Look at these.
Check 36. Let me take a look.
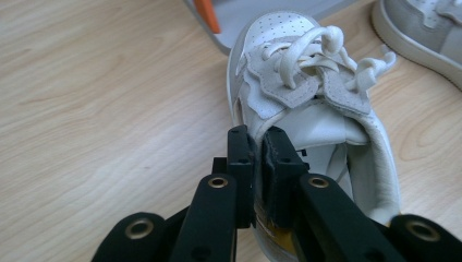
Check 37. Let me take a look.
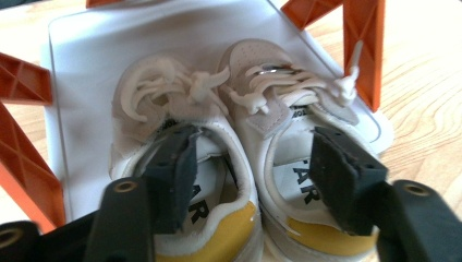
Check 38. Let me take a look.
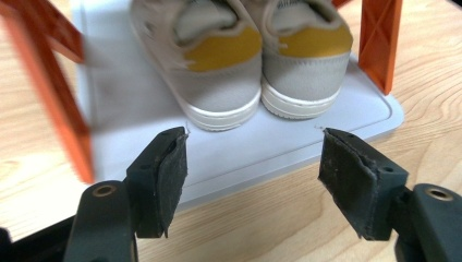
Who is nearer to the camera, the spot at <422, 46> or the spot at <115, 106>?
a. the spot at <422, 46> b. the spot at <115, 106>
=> b
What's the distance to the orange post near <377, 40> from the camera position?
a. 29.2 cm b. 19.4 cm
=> b
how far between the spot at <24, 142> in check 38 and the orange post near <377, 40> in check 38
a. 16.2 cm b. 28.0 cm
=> b
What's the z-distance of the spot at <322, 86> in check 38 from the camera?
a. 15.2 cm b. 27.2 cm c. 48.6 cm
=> a
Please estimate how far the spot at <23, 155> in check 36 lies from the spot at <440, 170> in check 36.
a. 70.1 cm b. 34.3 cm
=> b
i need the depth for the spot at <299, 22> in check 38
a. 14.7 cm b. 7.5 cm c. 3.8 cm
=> a
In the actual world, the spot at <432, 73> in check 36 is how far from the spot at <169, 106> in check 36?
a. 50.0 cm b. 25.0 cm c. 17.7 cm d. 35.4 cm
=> b
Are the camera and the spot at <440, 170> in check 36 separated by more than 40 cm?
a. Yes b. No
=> b
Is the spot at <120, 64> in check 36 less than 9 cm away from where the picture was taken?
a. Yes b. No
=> b
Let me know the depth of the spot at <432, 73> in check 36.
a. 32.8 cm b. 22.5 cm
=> b
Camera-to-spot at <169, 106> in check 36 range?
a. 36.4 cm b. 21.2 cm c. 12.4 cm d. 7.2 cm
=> b
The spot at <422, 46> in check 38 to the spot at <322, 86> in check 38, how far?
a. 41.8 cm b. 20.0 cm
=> b
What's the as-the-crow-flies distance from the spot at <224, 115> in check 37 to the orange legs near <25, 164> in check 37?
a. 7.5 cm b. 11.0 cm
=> b
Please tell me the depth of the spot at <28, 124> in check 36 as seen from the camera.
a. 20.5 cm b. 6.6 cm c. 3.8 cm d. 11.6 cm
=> a
